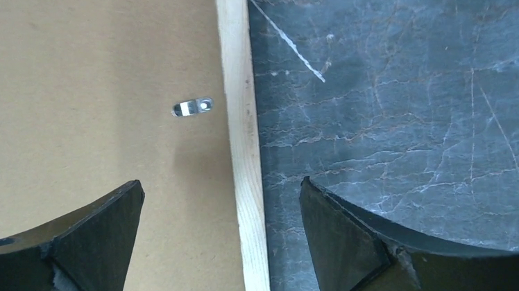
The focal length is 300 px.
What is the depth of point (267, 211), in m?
0.189
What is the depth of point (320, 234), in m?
0.116
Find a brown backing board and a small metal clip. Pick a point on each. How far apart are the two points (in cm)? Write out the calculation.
Brown backing board: pixel (68, 63), depth ≈ 18.1 cm
Small metal clip: pixel (199, 106), depth ≈ 17.6 cm
Gap across the image ≈ 8.5 cm
Depth gap = 18.1 − 17.6 = 0.5 cm
Total distance = √(gap across the image² + depth gap²) = √(8.5² + 0.5²) = 8.5 cm
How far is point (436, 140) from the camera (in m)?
0.165
